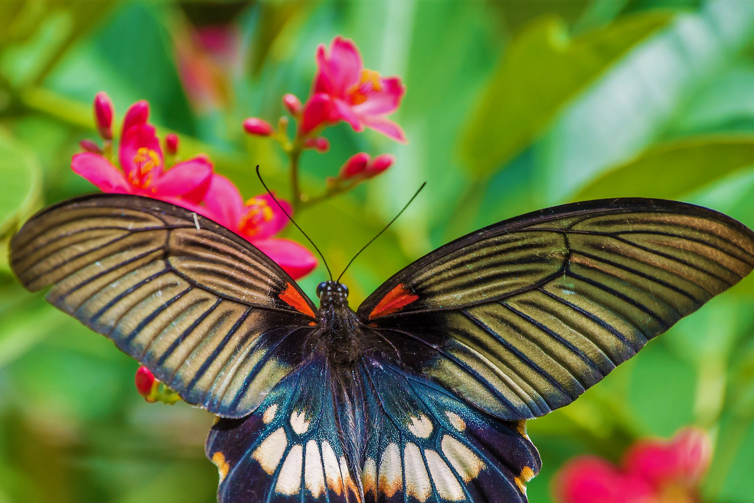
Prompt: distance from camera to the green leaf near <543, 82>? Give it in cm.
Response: 26.3

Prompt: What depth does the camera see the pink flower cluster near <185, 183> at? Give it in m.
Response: 0.229

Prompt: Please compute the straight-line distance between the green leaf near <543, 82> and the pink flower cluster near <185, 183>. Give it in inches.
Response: 3.0

